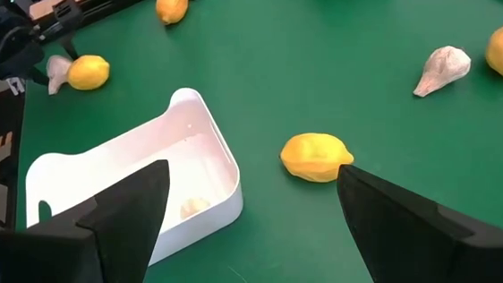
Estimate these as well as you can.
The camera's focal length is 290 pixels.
Tell me the along-axis distance from the gripper's tips to the garlic bulb at pixel [447, 64]. I need it in cm. Tell me briefly.
Answer: 22.4 cm or so.
How big is the gap between the gripper tips and the yellow lemon at pixel [499, 55] (cm)? Tell me briefly.
Answer: Something like 36.2 cm.
How far should the hand move laterally to line up with the garlic bulb at pixel [447, 64] (cm)? Tell me briefly.
Answer: 22.9 cm right, more or less.
wrist view, how much up or down to line the jaws with the garlic bulb at pixel [447, 64] (cm)? Tell me briefly.
Answer: Target offset 0.4 cm up.
